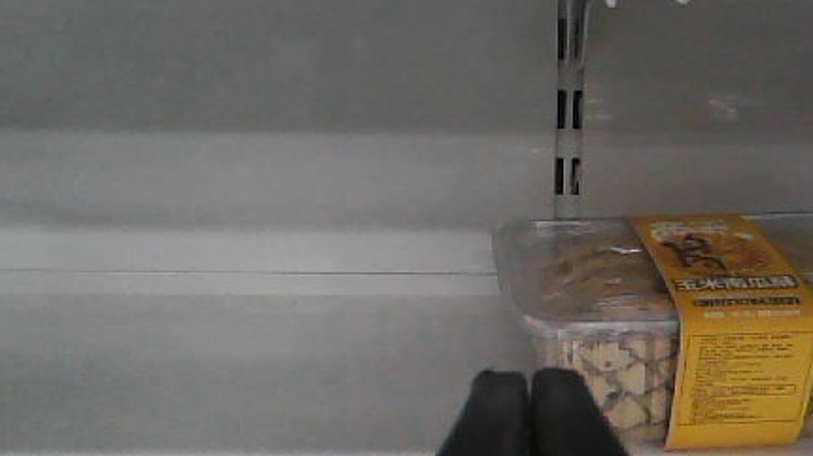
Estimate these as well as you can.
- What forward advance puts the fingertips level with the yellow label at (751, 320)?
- 31.2 centimetres.
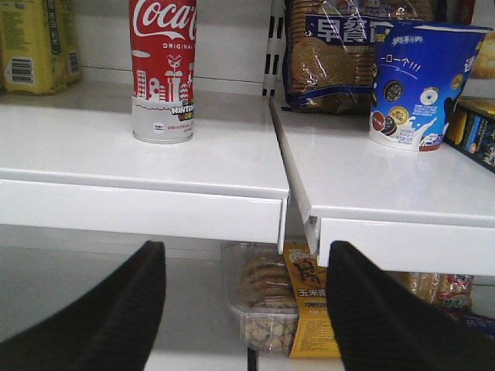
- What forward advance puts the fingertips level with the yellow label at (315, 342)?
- 26.0 centimetres.
